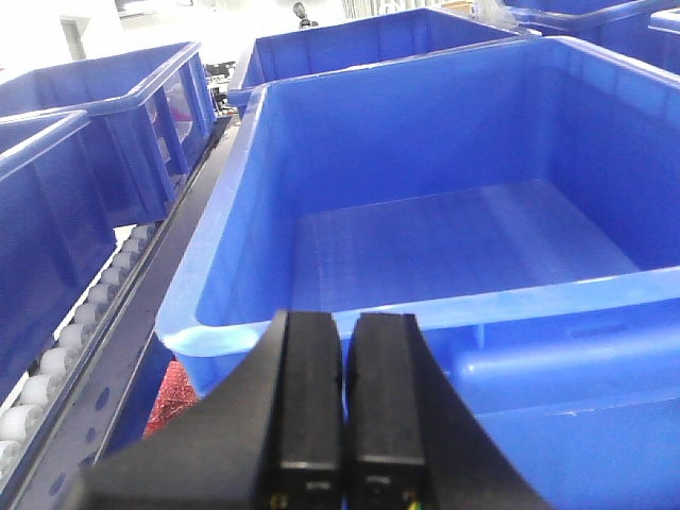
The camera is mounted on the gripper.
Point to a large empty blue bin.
[425, 255]
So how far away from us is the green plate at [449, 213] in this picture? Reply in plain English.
I'd need a view that shows the green plate, and this one doesn't.
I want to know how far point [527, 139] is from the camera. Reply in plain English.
Point [527, 139] sits about 583 millimeters away.
